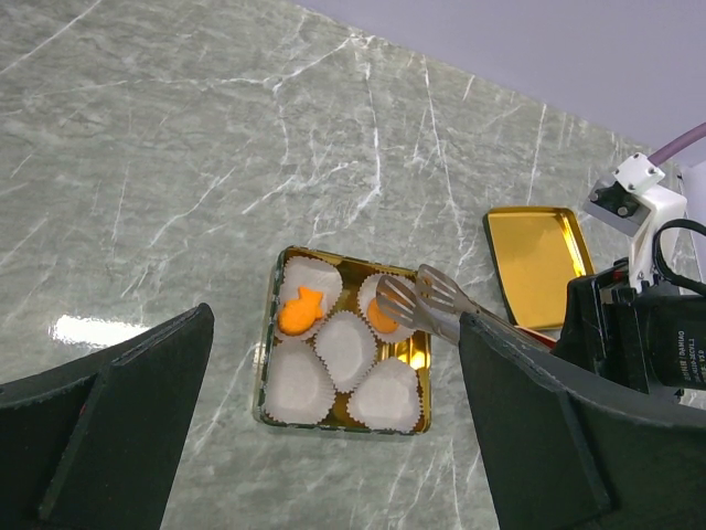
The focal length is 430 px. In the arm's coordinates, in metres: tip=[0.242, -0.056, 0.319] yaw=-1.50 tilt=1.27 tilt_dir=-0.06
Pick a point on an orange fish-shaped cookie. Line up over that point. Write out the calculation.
Orange fish-shaped cookie: at (300, 311)
Spot straight below the gripper: (224, 390)
Offset right in the image ~ 0.064 m
Offset up in the image ~ 0.079 m
Image right, in the arm's axes = (cos(yaw), sin(yaw)) = (cos(-1.50), sin(-1.50)) = (0.071, -0.997)
Image up, in the arm's axes = (-sin(yaw), cos(yaw)) = (0.997, 0.071)
Move = offset right * image right + offset up * image up = 0.064 * (0.071, -0.997) + 0.079 * (0.997, 0.071) = (0.083, -0.058) m
Target = tip + move = (0.242, -0.056) + (0.083, -0.058) = (0.325, -0.114) m
Distance to move = sqrt(0.083**2 + (-0.058)**2) = 0.101 m
Already lined up (within 0.02 m)? 0.101 >= 0.02, so no
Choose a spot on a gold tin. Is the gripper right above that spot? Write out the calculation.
Gold tin: at (413, 352)
Spot straight below the gripper: (224, 390)
Offset right in the image ~ 0.192 m
Offset up in the image ~ 0.046 m
Image right, in the arm's axes = (cos(yaw), sin(yaw)) = (cos(-1.50), sin(-1.50)) = (0.071, -0.997)
Image up, in the arm's axes = (-sin(yaw), cos(yaw)) = (0.997, 0.071)
Move = offset right * image right + offset up * image up = 0.192 * (0.071, -0.997) + 0.046 * (0.997, 0.071) = (0.059, -0.188) m
Target = tip + move = (0.242, -0.056) + (0.059, -0.188) = (0.301, -0.244) m
Distance to move = sqrt(0.059**2 + (-0.188)**2) = 0.197 m
Lined up (within 0.02 m)? 0.197 >= 0.02, so no
